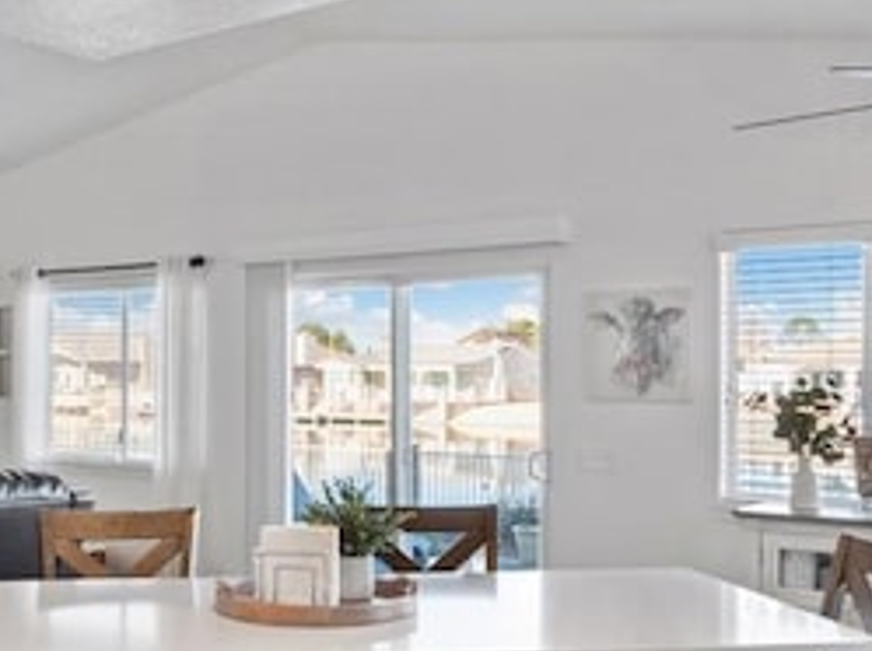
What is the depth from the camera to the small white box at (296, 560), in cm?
248.2
